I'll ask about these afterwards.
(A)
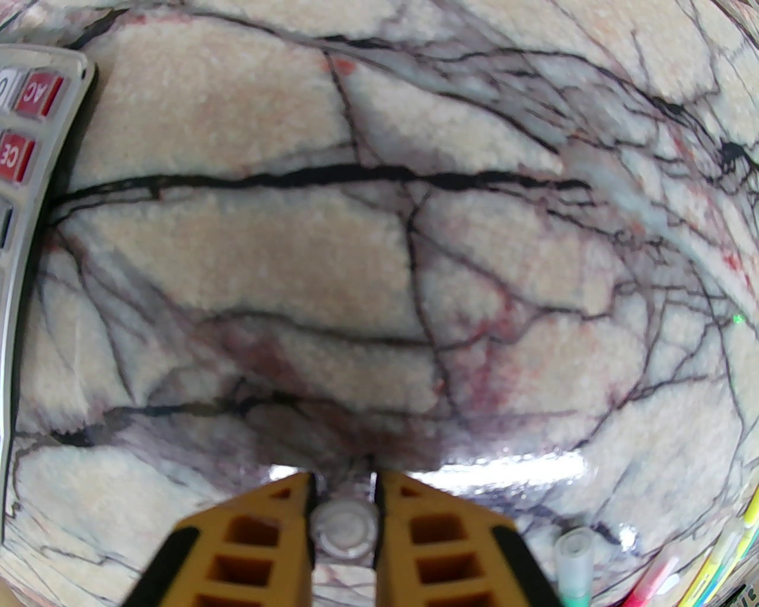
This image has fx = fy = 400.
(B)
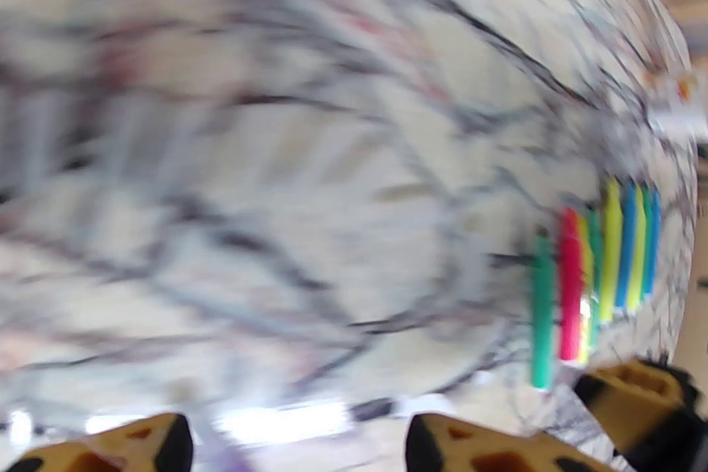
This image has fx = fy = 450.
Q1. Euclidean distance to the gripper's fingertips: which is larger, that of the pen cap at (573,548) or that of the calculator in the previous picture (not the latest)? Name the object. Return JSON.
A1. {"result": "calculator"}

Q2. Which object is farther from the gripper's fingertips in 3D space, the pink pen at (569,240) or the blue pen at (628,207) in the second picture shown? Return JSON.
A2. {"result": "blue pen"}

